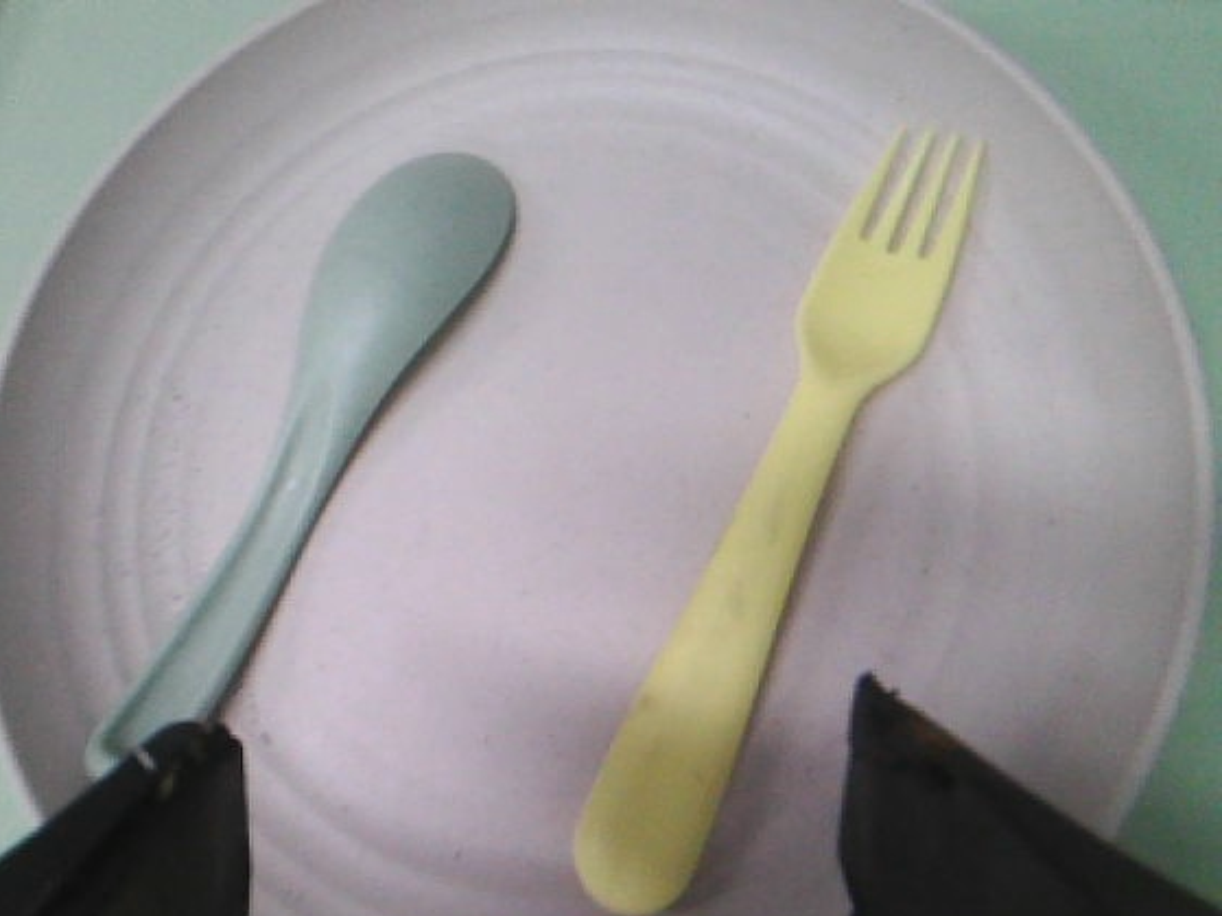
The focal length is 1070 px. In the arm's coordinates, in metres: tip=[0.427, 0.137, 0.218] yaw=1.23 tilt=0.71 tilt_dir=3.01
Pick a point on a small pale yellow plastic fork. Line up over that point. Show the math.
Small pale yellow plastic fork: at (875, 296)
Spot straight below the gripper: (626, 826)
Error right in the picture: about 0.055 m
Error up in the picture: about 0.101 m
Picture right, in the arm's axes = (cos(yaw), sin(yaw)) = (cos(1.23), sin(1.23)) = (0.334, 0.942)
Picture up, in the arm's axes = (-sin(yaw), cos(yaw)) = (-0.942, 0.334)
Move = error right * picture right + error up * picture up = 0.055 * (0.334, 0.942) + 0.101 * (-0.942, 0.334) = (-0.077, 0.086) m
Target = tip + move = (0.427, 0.137) + (-0.077, 0.086) = (0.350, 0.223) m
Length of the move = sqrt((-0.077)^2 + 0.086^2) = 0.115 m
Lined up to begin with (within 0.02 m)? 0.115 >= 0.02, so no
